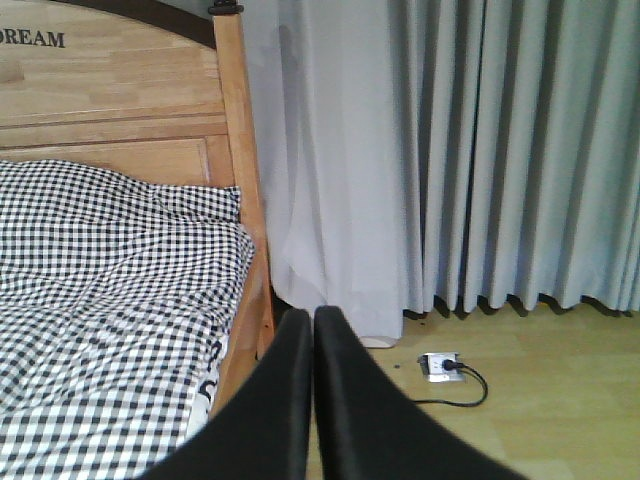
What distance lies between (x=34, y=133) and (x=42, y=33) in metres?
0.257

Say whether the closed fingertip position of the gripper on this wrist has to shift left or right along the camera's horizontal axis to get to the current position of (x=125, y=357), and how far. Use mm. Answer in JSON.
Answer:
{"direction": "left", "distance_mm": 272}

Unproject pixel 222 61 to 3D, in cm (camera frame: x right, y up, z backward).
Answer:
(-21.8, 38.9, -123.9)

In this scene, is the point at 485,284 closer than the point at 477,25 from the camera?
No

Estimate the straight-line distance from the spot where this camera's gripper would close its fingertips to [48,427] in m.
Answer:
0.633

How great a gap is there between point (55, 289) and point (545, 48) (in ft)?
4.678

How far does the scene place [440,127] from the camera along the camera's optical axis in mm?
1490

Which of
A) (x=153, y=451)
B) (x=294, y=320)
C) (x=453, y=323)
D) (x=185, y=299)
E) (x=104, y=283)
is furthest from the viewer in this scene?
(x=453, y=323)

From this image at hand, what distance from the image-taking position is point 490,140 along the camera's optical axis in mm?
1497

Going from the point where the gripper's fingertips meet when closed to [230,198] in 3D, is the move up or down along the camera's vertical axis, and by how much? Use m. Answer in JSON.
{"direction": "up", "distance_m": 0.084}

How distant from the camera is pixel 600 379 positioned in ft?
4.742

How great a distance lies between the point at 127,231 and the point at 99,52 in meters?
0.461

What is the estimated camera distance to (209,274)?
1.069 m

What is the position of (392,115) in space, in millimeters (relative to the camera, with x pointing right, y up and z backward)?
(229, 288, -1395)

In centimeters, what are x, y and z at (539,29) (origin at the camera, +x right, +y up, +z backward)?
(64.0, 52.9, -140.9)

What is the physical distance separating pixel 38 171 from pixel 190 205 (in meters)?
0.377

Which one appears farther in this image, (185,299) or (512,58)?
(512,58)

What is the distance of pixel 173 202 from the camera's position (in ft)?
4.320

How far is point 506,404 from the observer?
1377 mm

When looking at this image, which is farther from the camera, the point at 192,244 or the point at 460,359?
the point at 460,359

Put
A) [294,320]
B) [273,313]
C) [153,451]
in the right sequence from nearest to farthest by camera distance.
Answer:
[294,320]
[153,451]
[273,313]

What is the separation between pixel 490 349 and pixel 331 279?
0.570 meters

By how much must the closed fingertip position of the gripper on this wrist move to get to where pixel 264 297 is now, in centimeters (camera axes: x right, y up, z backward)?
(-13.7, -20.6, -135.8)

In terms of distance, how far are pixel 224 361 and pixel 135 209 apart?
0.527 m

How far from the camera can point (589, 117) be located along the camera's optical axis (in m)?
1.505

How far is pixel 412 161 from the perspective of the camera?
151.7 centimetres

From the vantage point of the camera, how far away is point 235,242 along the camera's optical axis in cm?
121.3
